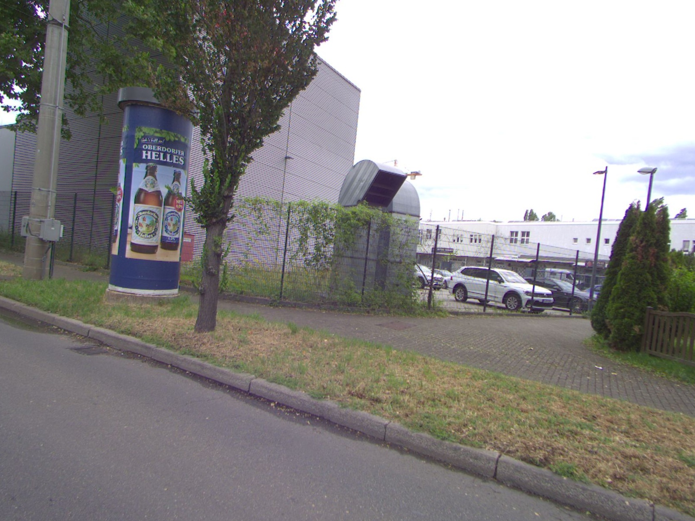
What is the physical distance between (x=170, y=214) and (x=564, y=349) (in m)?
9.14

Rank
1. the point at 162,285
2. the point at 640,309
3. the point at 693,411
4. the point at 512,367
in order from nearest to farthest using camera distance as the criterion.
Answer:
the point at 693,411 → the point at 512,367 → the point at 162,285 → the point at 640,309

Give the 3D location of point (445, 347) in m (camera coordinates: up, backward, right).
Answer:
(-1.65, -8.45, 1.93)

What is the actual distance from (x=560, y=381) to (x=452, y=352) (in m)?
1.93

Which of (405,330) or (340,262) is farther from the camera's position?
(340,262)

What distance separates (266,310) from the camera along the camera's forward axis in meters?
10.7

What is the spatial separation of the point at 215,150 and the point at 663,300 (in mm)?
9736

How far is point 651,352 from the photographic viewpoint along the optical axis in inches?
361

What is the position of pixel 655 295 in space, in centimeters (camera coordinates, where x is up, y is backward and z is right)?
(-75, -944, 672)

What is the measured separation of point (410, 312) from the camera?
496 inches

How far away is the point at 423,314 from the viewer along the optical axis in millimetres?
12582

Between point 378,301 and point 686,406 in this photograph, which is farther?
point 378,301

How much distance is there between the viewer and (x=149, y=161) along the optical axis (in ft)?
27.7

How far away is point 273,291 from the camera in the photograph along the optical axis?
476 inches

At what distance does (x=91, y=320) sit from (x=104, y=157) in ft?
52.7

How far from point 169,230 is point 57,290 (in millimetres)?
2973

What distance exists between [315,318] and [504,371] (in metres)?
4.70

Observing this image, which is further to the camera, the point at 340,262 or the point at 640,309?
the point at 340,262

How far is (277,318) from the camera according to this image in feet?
31.7

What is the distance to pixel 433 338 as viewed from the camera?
9.26m

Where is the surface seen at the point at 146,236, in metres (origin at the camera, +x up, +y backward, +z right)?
(0.45, -8.49, -4.01)

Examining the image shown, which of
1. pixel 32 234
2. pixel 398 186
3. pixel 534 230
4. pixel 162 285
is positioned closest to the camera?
pixel 162 285

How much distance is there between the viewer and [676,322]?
8.71 meters
